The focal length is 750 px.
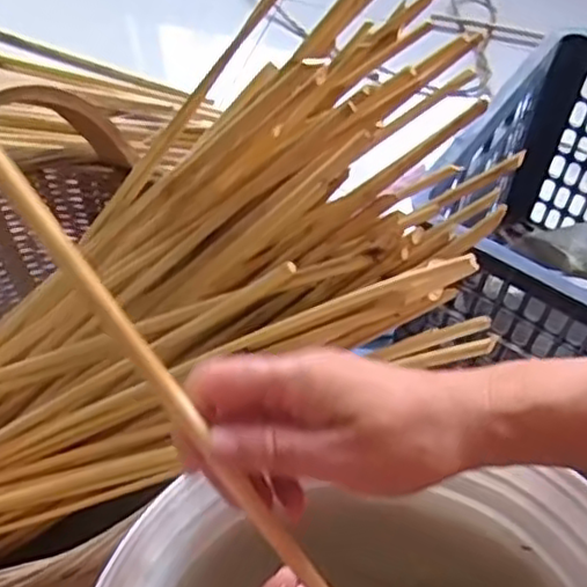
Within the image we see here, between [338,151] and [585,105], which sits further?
[585,105]

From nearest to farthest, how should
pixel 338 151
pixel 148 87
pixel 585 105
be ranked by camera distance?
pixel 338 151 → pixel 585 105 → pixel 148 87

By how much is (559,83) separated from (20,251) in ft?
2.00

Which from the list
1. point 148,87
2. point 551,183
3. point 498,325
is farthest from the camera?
point 148,87

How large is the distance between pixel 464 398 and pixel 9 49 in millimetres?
1106

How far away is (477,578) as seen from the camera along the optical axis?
48.0 cm

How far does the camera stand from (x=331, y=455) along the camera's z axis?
292 mm

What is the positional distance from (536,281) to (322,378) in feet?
1.14

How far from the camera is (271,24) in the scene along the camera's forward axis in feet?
4.22

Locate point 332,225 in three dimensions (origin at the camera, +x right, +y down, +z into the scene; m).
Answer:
(0.027, -0.045, 0.500)

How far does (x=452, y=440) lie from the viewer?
0.29 m

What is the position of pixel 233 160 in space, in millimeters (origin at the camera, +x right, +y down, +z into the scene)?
(-41, -92, 533)

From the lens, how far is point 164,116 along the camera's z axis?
3.669ft

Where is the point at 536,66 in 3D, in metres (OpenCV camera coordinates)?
(0.243, -0.225, 0.754)

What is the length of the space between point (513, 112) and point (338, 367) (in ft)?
1.80

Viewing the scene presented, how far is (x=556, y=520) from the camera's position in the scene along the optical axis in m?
0.43

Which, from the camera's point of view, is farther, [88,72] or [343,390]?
[88,72]

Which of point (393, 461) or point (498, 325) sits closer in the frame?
point (393, 461)

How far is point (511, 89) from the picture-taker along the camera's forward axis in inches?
28.24

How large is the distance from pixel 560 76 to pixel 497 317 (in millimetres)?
321

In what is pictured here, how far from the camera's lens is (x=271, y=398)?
0.30m

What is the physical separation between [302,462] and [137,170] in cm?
45.0

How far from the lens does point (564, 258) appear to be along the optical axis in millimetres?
748
